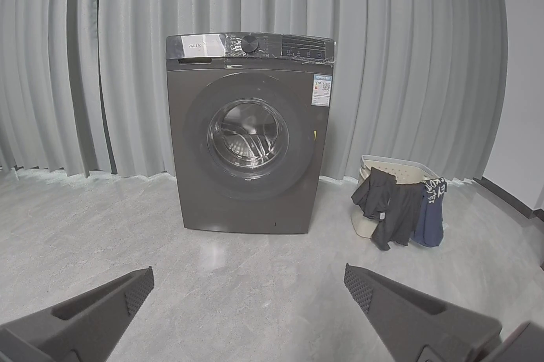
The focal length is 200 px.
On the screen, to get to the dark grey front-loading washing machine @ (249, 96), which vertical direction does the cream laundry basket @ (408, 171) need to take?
up
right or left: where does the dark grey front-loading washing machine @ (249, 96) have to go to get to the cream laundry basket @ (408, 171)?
right
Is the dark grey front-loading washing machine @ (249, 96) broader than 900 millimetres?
no
